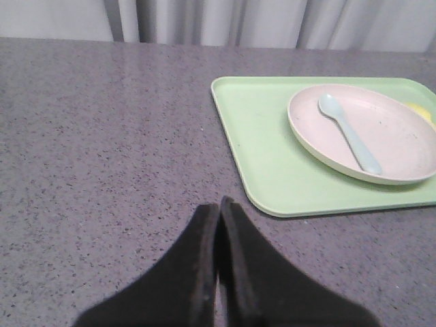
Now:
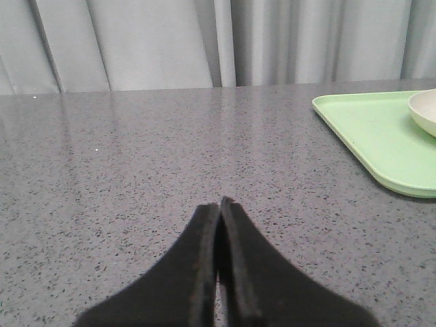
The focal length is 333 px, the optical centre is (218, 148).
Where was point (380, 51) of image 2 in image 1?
[281, 21]
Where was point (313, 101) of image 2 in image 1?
[212, 84]
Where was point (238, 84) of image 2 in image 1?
[141, 38]
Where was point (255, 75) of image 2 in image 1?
[159, 31]
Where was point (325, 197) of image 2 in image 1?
hidden
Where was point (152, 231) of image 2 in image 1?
[49, 264]
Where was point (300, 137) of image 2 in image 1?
[195, 132]
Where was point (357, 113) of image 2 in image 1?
[250, 101]
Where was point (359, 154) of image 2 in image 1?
[239, 168]
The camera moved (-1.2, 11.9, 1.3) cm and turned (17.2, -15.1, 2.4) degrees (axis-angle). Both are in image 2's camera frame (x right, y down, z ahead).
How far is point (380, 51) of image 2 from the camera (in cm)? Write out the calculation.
Same point in image 1: (281, 21)
Lens distortion: small
Corrected for the turn = (281, 21) rotated by (-17.2, 15.1, -2.4) degrees = (368, 117)
Parallax in y = 117 - 51 = 66 px
Pixels from centre = 117 - 148 = -31 px
Depth = (focal length · move down - pixels from centre · move ahead) / parallax = (333 · 11.9 - (-31) · 1.3) / 66 = (3962.7 - (-40.3)) / 66 = 4003 / 66 = 60.7 cm
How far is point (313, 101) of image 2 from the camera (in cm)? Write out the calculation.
Same point in image 1: (212, 84)
Lens distortion: small
Corrected for the turn = (212, 84) rotated by (-17.2, 15.1, -2.4) degrees = (301, 183)
Parallax in y = 183 - 101 = 82 px
Pixels from centre = 183 - 148 = 35 px
Depth = (focal length · move down - pixels from centre · move ahead) / parallax = (333 · 11.9 - 35 · 1.3) / 82 = (3962.7 - 45.5) / 82 = 3917.2 / 82 = 47.8 cm
